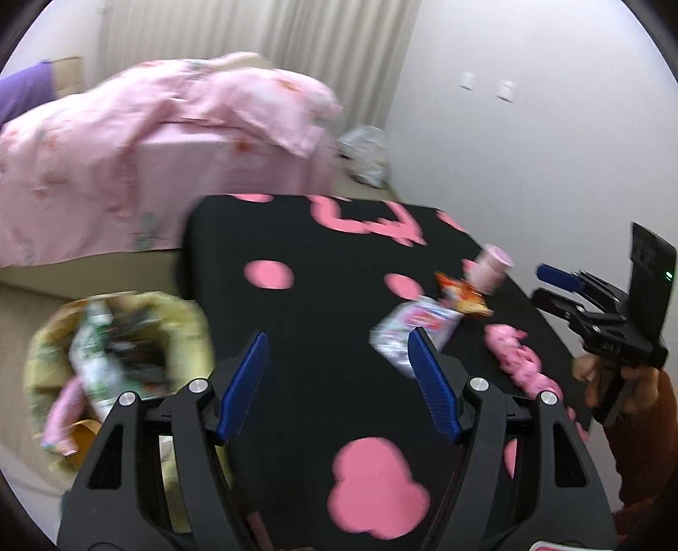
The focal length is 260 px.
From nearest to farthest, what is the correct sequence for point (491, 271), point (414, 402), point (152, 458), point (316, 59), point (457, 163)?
point (152, 458) < point (414, 402) < point (491, 271) < point (457, 163) < point (316, 59)

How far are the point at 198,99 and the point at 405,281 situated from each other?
0.508m

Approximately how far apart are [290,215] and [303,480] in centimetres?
32.6

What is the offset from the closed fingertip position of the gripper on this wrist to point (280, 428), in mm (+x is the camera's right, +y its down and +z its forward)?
(-39, 77, 28)

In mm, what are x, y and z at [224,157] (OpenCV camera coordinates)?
(-205, -209, 417)

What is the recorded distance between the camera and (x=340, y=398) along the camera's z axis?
0.190 metres

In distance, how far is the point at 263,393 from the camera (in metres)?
0.176

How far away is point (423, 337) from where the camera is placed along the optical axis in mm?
104

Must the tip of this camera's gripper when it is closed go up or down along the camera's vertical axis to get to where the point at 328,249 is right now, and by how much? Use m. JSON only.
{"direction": "up", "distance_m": 0.063}

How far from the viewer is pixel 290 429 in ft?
0.524

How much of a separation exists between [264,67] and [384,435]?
783 mm

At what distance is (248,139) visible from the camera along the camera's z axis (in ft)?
1.338

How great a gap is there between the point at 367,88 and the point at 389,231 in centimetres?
202.1

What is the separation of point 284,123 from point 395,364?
1.278 ft

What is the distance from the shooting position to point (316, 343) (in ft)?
0.734

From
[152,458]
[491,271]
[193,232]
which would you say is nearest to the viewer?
[152,458]

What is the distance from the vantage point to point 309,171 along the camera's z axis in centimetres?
48.3

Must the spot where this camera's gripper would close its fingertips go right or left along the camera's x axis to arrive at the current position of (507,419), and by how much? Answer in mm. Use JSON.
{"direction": "right", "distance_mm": 55}

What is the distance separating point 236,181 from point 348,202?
8.59 inches

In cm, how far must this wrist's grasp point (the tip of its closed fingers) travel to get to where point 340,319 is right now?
12.3

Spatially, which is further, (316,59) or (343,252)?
(316,59)

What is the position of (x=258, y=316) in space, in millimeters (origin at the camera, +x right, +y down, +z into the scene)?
(-70, 41, 227)

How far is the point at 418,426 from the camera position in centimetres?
18.5

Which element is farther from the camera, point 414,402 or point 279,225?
point 279,225

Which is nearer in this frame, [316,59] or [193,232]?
[193,232]

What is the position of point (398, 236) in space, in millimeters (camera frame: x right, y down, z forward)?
(103, -56, 418)

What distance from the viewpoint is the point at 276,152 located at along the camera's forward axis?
16.94 inches
